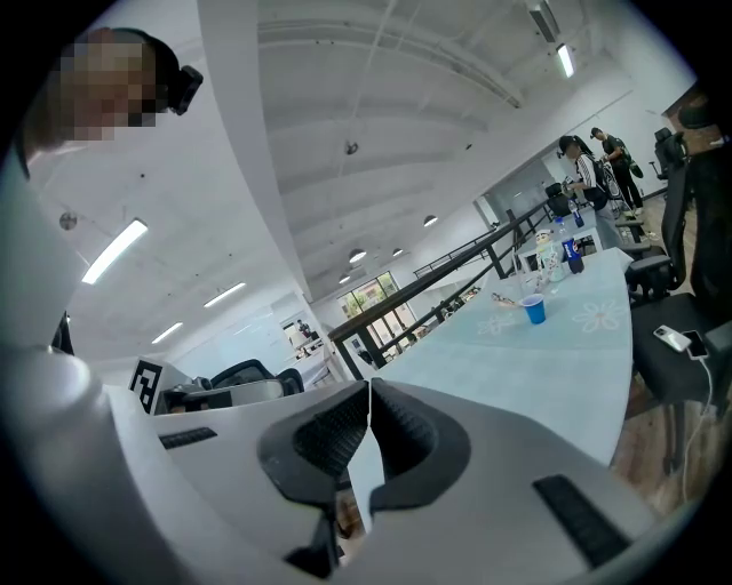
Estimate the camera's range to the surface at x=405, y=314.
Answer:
22.4 feet.
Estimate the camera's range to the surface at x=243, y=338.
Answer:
15.3 feet.
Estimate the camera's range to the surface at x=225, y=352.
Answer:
14.4 feet.
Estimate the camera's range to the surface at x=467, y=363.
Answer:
1.6 feet.
